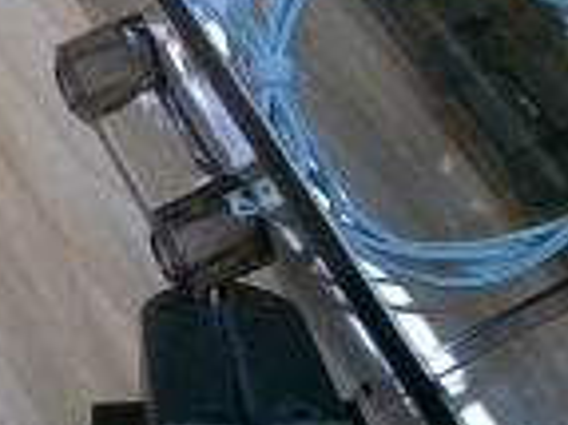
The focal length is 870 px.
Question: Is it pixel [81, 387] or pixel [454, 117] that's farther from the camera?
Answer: pixel [454, 117]

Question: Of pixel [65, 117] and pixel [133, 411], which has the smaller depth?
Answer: pixel [133, 411]

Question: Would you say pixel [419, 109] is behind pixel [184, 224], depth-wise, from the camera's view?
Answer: yes

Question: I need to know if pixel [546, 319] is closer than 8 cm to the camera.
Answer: no

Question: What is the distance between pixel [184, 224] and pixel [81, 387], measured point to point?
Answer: 5.5 cm

